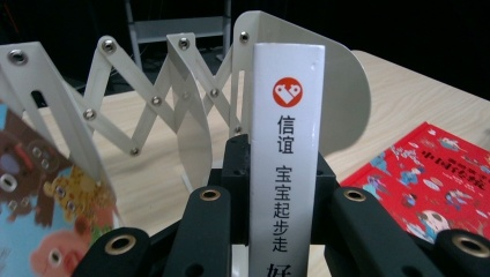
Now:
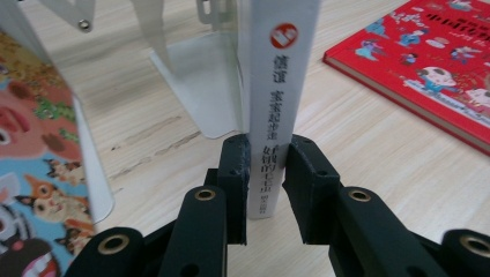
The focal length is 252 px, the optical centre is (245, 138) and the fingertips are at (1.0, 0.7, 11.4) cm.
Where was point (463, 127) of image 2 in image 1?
out of view
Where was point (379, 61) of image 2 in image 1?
[383, 201]
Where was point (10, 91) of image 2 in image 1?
[76, 230]
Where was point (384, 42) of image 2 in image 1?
[386, 179]
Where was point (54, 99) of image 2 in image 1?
[101, 223]
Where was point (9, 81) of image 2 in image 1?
[75, 218]
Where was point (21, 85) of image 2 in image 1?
[82, 219]
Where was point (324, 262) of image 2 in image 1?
out of view
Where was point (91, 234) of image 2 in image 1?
out of view
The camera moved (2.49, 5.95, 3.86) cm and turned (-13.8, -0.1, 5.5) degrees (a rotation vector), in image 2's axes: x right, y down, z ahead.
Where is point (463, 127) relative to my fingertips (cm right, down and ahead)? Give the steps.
Same point in image 1: out of view, so can't triangulate
Estimated depth ≈ 18.5 cm
Right of the camera ≈ 16.3 cm
Down from the camera ≈ -0.8 cm
From the fingertips = (right, down, depth) − fingertips = (16.3, -0.8, 18.5) − (1.0, 0.7, 11.4) = (15.3, -1.5, 7.1) cm
Between the fingers? no
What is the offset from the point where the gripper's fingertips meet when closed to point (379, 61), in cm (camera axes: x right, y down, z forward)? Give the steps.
Same point in image 1: (383, 201)
Lens distortion: small
With the camera's turn undone = (383, 201) rotated by (13.8, 0.1, -5.5) degrees = (383, 126)
Shift in y = 126 − 61 = 65 px
Pixels from centre = 126 − 138 = -12 px
Depth = (focal length × move down − pixels from centre × move ahead) / shift = (252 × 5.95 − (-12) × 3.86) / 65 = (1499.4 − (-46.32)) / 65 = 1545.72 / 65 = 23.8 cm
Right of the camera ≈ 12.8 cm
Down from the camera ≈ -7.4 cm
From the fingertips = (right, down, depth) − fingertips = (12.8, -7.4, 23.8) − (1.0, 0.7, 11.4) = (11.8, -8.1, 12.4) cm
Between the fingers? no
